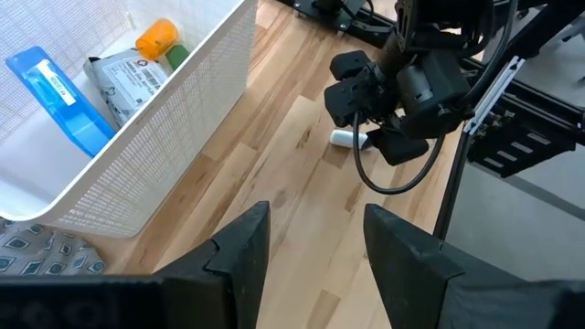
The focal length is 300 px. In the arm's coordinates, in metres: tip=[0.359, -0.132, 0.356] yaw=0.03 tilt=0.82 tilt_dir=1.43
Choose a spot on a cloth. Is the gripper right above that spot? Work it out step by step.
Cloth: at (37, 251)
Where the gripper would land: (259, 289)
Gap right in the picture ≈ -0.288 m
Gap up in the picture ≈ 0.039 m
Picture right, in the arm's axes = (cos(yaw), sin(yaw)) = (cos(0.03), sin(0.03)) = (1.000, 0.030)
Picture up, in the arm's axes = (-sin(yaw), cos(yaw)) = (-0.030, 1.000)
Move = gap right · picture right + gap up · picture up = -0.288 · (1.000, 0.030) + 0.039 · (-0.030, 1.000) = (-0.289, 0.030) m
Goal = tip + move = (0.359, -0.132) + (-0.289, 0.030) = (0.070, -0.102) m
Distance to move = √((-0.289)² + 0.030²) = 0.291 m
Lined up (within 0.02 m)? 0.291 ≥ 0.02, so no
